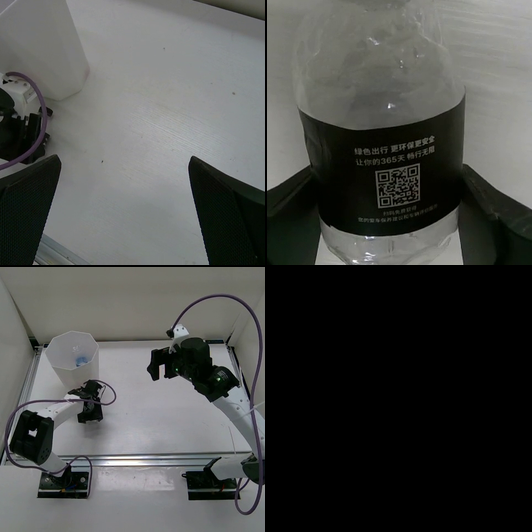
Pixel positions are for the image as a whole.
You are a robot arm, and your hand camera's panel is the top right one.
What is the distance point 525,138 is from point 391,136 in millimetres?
93

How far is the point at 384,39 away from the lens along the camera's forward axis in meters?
0.10

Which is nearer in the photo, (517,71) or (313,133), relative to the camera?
(313,133)

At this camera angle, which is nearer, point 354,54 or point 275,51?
point 354,54

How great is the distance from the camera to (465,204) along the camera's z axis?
4.74 inches

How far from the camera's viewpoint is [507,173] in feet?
0.58

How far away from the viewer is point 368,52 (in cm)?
9.6

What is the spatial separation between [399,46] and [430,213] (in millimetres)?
58

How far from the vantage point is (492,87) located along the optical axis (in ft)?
0.49

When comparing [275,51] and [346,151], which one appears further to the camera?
[275,51]

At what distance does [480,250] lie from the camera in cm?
9.7

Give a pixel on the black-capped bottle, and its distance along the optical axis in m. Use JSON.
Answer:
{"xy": [384, 122], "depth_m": 0.097}

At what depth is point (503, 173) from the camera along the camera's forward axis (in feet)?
0.58

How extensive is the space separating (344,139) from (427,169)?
30 millimetres

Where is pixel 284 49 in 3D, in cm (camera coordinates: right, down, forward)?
(-5.1, -3.7, 14.4)

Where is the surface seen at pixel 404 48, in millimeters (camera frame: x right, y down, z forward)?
(2, -26, 98)

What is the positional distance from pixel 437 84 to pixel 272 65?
0.09 metres

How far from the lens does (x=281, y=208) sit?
0.09 meters
